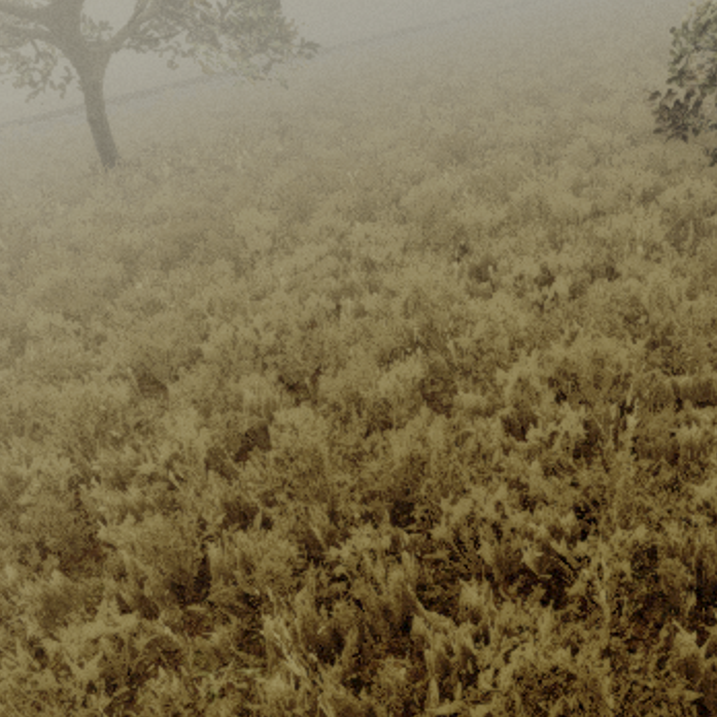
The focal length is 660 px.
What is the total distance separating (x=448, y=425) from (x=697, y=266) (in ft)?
8.75

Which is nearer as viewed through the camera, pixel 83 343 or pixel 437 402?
pixel 437 402

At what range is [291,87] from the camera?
2602 centimetres

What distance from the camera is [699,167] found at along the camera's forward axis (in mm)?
8504

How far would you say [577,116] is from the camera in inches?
497

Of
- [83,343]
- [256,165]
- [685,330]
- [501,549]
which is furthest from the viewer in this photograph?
[256,165]

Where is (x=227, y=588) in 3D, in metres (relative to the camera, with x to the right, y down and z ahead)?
(-0.72, 1.28, 3.71)

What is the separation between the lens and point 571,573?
3.39m

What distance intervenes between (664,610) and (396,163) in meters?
10.0

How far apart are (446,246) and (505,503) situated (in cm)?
494

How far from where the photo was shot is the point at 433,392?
5.59 meters

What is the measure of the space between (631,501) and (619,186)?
5549mm

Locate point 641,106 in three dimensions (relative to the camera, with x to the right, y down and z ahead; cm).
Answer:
(519, -459, 1177)

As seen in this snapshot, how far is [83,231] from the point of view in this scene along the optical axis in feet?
35.6

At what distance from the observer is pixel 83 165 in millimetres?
16694

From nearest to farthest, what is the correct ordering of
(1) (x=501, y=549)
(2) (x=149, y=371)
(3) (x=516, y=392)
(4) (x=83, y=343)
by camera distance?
(1) (x=501, y=549)
(3) (x=516, y=392)
(2) (x=149, y=371)
(4) (x=83, y=343)

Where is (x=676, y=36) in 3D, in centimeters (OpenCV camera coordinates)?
(443, -445, 892)

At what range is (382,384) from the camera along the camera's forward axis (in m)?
4.84

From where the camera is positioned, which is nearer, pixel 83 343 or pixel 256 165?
pixel 83 343

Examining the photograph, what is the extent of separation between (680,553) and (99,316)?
6750 millimetres

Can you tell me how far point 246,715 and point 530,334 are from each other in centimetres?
338

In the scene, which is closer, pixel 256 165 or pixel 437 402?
pixel 437 402

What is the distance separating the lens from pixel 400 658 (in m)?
3.39
